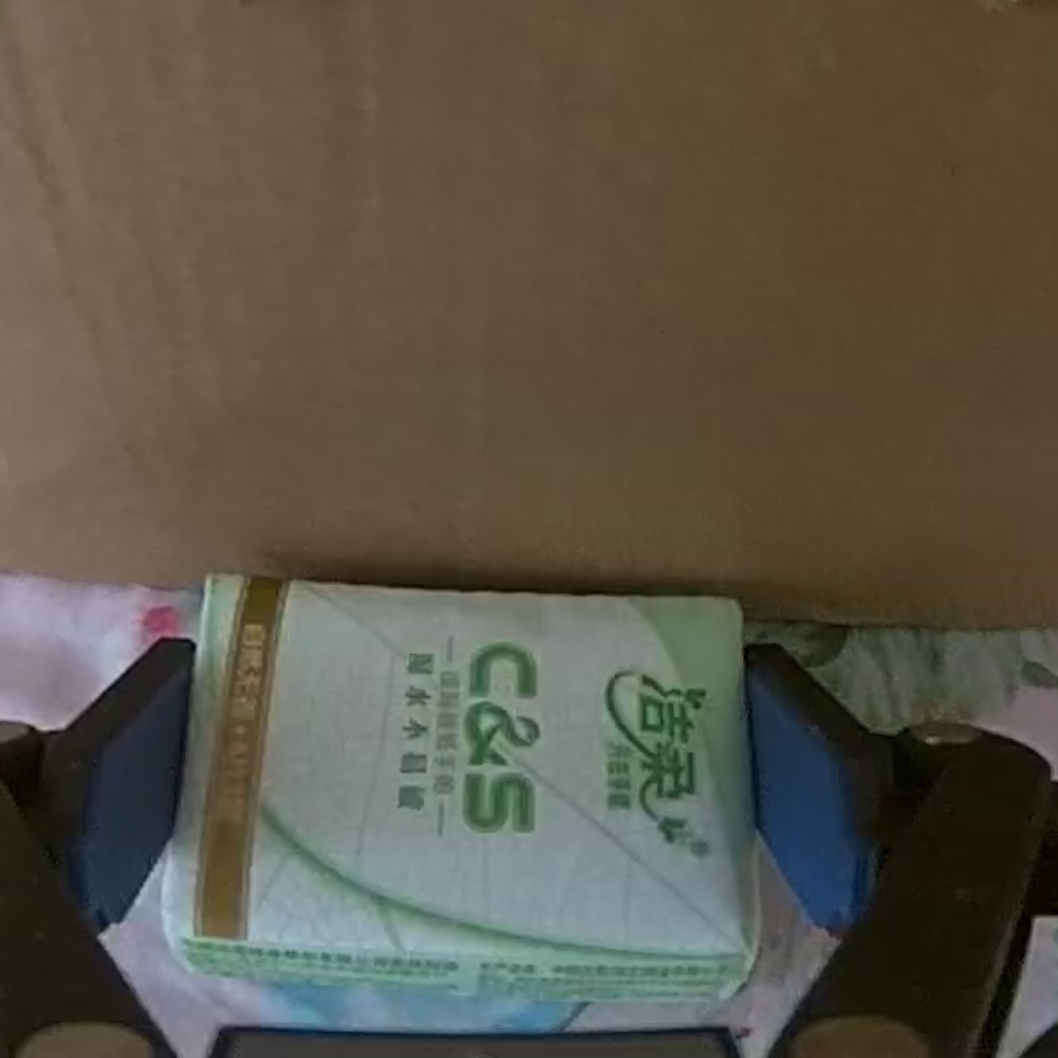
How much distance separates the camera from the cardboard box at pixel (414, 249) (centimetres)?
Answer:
10.6cm, roughly.
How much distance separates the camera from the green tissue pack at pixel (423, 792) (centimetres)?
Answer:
13.2cm, roughly.
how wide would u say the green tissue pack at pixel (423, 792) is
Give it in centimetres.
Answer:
I'd say 6.0cm.
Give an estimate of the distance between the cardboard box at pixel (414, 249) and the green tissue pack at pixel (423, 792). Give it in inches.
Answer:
It's about 2.3in.
